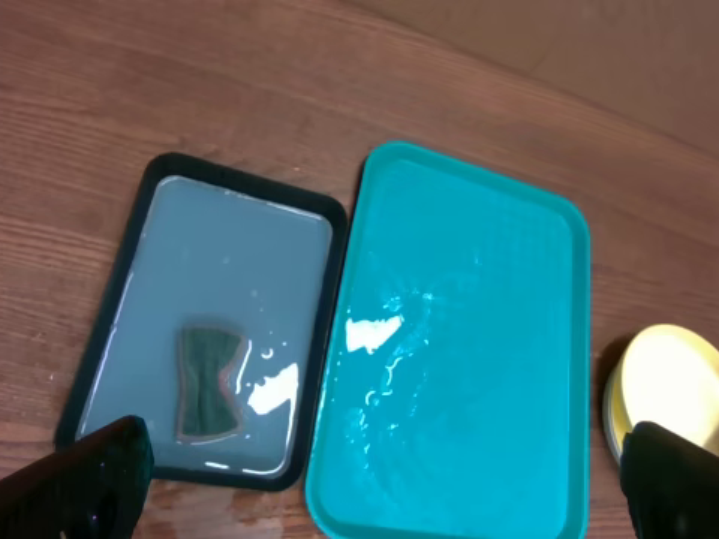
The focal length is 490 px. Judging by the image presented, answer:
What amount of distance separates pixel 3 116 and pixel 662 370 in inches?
29.53

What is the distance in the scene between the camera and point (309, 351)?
46.3 centimetres

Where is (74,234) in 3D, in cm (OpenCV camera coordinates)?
(-24.9, -3.1, 43.8)

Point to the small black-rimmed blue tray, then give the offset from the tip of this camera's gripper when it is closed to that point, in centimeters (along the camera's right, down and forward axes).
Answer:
[164,270], offset (-17.9, -3.3, 35.0)

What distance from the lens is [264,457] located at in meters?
0.43

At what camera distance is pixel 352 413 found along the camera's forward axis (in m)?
0.46

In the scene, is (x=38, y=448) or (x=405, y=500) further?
(x=405, y=500)

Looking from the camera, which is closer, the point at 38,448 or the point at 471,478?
the point at 38,448

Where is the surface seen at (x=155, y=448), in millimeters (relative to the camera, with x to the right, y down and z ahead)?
(-167, 147, 406)

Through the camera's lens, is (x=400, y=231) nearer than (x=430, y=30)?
Yes

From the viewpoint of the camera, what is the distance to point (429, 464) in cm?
47.0

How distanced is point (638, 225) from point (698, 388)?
0.23 metres

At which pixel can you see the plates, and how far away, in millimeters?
[679,391], 577 millimeters

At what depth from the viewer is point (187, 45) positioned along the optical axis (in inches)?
20.57

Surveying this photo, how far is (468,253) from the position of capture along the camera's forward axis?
549 millimetres

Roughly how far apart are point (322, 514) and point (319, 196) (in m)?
0.29

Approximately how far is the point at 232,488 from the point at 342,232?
0.25 meters

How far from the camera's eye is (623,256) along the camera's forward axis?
2.047 ft

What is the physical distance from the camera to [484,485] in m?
0.48
